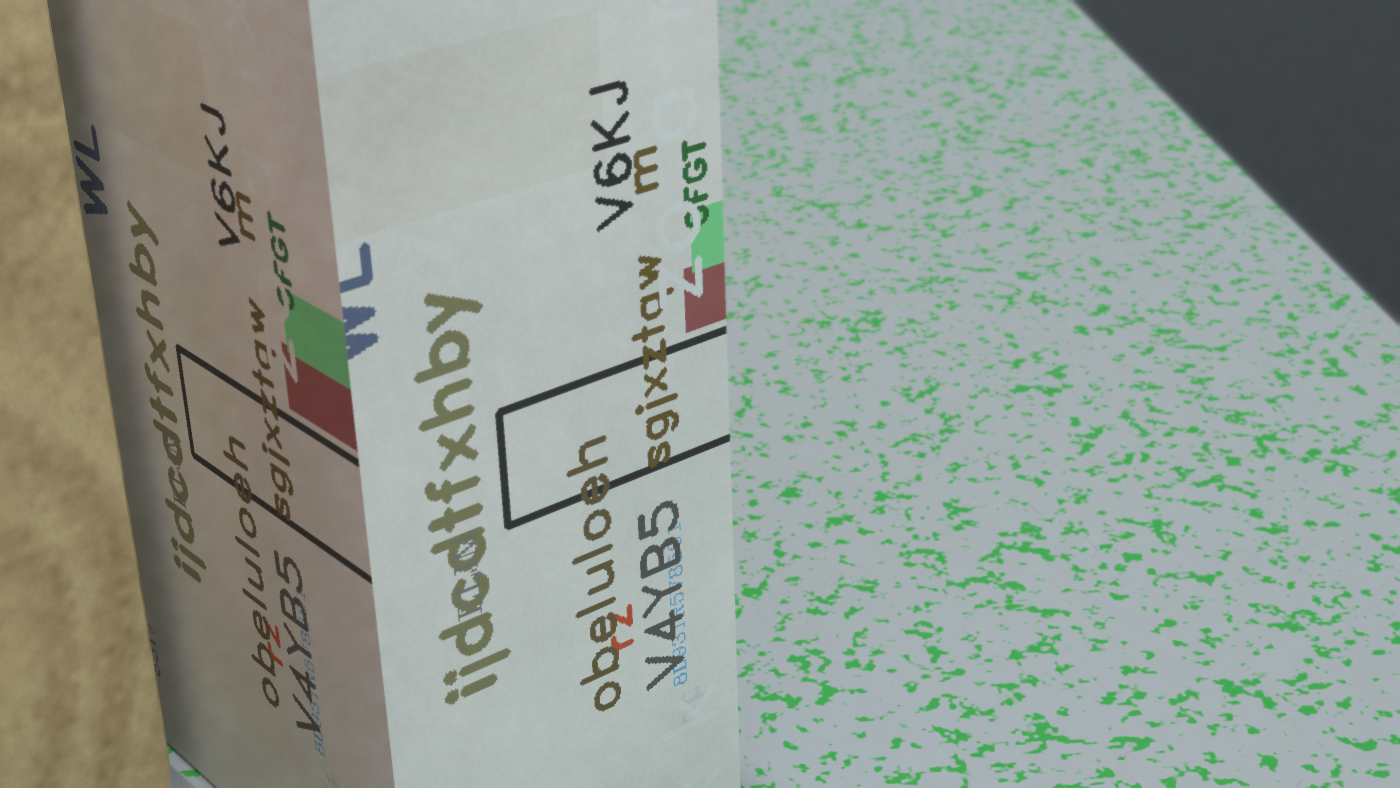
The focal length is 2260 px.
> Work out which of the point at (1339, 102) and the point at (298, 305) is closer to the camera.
point at (298, 305)
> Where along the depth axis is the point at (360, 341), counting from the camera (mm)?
308
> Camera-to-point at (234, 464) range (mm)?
349
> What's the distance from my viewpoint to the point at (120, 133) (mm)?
345
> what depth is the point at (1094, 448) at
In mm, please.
506
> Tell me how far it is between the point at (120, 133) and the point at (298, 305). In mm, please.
52
